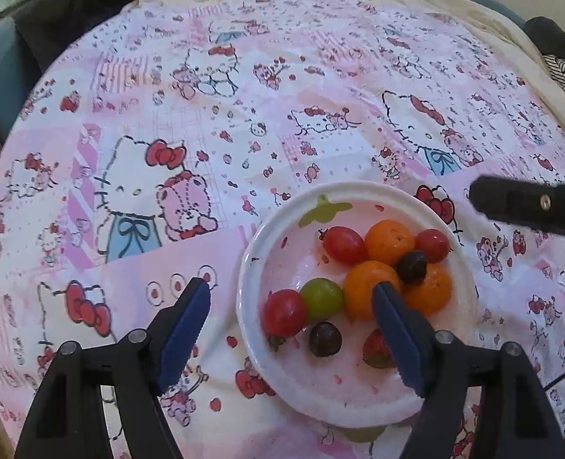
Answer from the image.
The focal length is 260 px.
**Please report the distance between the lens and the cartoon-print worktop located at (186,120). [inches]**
Roughly 10 inches.

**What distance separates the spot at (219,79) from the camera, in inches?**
Roughly 11 inches.

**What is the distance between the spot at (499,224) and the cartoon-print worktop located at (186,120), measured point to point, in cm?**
Roughly 37 centimeters.

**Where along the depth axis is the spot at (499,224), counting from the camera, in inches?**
Roughly 9 inches.

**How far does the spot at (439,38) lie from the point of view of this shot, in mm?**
Roughly 441 millimeters.

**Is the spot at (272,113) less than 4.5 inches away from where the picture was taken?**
No.

